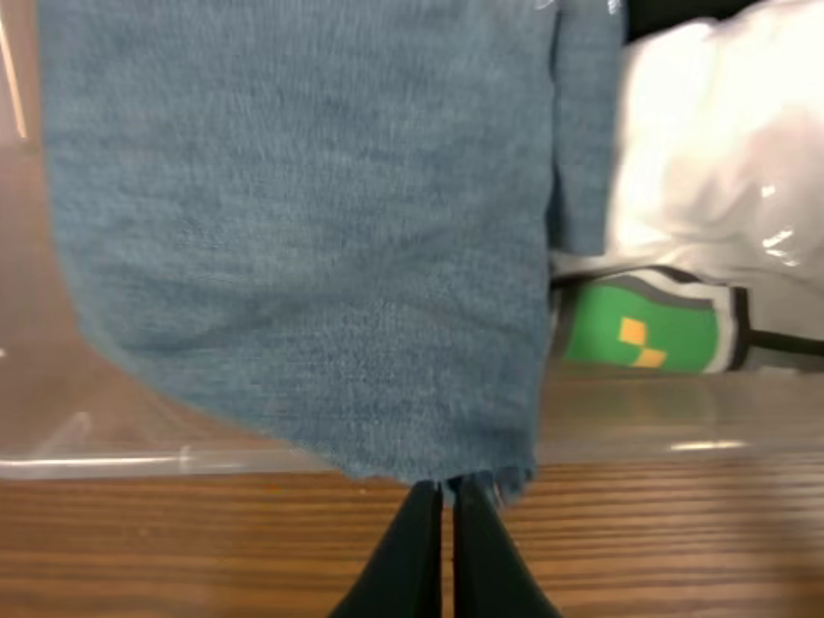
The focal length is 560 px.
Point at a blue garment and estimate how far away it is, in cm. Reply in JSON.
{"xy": [308, 146], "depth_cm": 15.9}
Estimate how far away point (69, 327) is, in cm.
28.4
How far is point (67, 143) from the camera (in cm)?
15.9
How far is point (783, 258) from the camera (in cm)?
20.0
